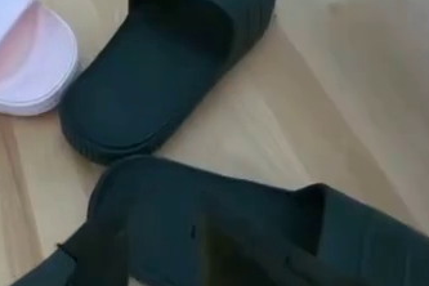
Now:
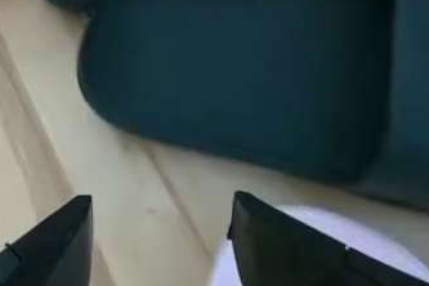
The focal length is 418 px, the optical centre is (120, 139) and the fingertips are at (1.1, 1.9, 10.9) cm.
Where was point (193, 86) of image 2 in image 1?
[174, 246]
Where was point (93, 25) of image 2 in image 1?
[109, 176]
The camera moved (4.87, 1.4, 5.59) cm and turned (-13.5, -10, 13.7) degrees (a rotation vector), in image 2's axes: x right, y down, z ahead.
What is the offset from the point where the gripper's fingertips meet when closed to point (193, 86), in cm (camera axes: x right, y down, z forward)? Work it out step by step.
In image 1: (174, 246)
Lens distortion: small
With the camera's turn undone = (174, 246) rotated by (13.5, 10, -13.7) degrees = (260, 124)
Disparity in x = 260 - 193 = 67 px
Pixels from centre = 260 - 120 = 140 px
Depth = (focal length * move right - pixels from centre * move ahead) / disparity = (418 * 4.87 - 140 * 5.59) / 67 = (2035.66 - 782.6) / 67 = 1253.06 / 67 = 18.7 cm
Right of the camera = (x - centre x) * depth / focal length = (193 - 120) * 18.7 / 418 = 3.3 cm
Down from the camera = (y - centre y) * depth / focal length = (86 - 139) * 18.7 / 418 = -2.4 cm
From the fingertips = (right, down, depth) - fingertips = (3.3, -2.4, 18.7) - (1.1, 1.9, 10.9) = (2.2, -4.3, 7.8) cm
Would closing now pinch that exact spot? no
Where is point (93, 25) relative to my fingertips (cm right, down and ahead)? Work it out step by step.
In image 1: (109, 176)
Lens distortion: small
With the camera's turn undone = (109, 176) rotated by (13.5, 10, -13.7) degrees = (180, 70)
Disparity in x = 180 - 93 = 87 px
Pixels from centre = 180 - 120 = 60 px
Depth = (focal length * move right - pixels from centre * move ahead) / disparity = (418 * 4.87 - 60 * 5.59) / 87 = (2035.66 - 335.4) / 87 = 1700.26 / 87 = 19.5 cm
Right of the camera = (x - centre x) * depth / focal length = (93 - 120) * 19.5 / 418 = -1.3 cm
Down from the camera = (y - centre y) * depth / focal length = (25 - 139) * 19.5 / 418 = -5.3 cm
From the fingertips = (right, down, depth) - fingertips = (-1.3, -5.3, 19.5) - (1.1, 1.9, 10.9) = (-2.4, -7.2, 8.6) cm
Would closing now pinch that exact spot? no
